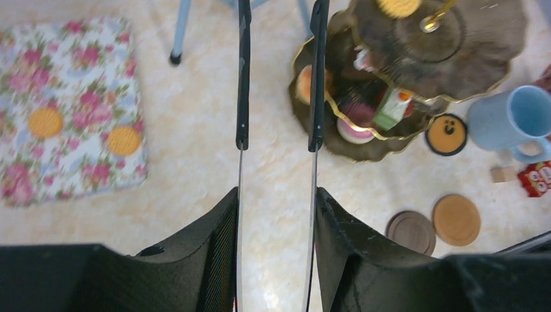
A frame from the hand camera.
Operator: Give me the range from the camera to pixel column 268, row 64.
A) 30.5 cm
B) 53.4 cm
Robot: B)
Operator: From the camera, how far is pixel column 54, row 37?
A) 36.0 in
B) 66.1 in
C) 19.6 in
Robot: C)
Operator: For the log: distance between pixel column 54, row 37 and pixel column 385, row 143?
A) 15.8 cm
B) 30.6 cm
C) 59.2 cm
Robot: C)
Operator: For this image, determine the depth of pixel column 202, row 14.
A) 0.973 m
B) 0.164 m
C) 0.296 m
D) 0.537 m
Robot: D)
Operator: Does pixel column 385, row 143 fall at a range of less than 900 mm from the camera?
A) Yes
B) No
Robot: A)
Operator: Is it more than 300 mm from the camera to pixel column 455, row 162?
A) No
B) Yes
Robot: B)
